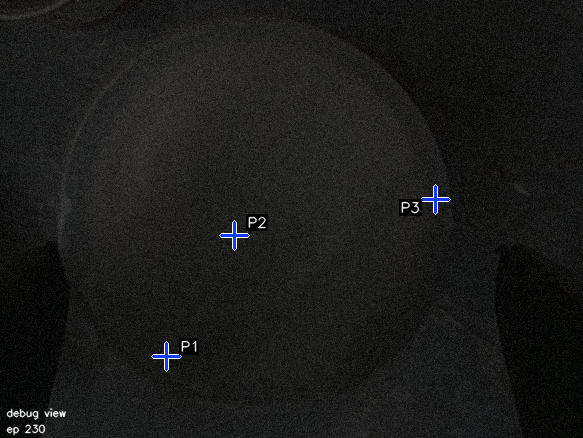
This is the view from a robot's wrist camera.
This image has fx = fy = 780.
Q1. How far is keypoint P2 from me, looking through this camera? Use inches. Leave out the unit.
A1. 5.0

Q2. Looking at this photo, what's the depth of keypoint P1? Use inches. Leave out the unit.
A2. 5.1

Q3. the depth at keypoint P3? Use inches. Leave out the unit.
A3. 4.9

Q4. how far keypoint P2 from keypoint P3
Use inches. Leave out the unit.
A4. 1.3

